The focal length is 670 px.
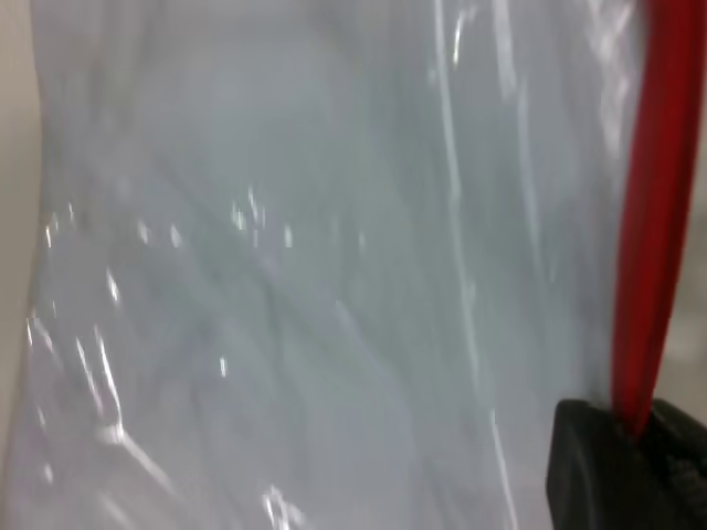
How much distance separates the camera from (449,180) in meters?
0.21

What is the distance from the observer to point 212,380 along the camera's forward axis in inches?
9.43

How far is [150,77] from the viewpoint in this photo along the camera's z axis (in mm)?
247

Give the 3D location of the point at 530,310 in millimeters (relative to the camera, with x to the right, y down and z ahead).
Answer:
(57, 12, 208)

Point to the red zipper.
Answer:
(661, 199)

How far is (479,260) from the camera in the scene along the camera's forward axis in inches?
8.36

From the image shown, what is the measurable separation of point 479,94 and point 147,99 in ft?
0.39

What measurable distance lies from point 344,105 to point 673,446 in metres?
0.15

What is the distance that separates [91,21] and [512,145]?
16.4cm

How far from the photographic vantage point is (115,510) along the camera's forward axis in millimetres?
251

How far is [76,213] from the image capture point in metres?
0.26

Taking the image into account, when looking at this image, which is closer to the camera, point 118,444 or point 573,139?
point 573,139

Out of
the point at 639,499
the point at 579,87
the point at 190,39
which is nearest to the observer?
the point at 639,499

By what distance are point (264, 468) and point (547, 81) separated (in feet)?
0.52

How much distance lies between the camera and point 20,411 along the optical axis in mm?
263

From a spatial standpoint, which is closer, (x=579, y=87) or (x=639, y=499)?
(x=639, y=499)

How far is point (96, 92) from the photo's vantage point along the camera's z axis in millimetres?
254

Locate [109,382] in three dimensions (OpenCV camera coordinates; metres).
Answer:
(-0.088, 0.042, 0.251)
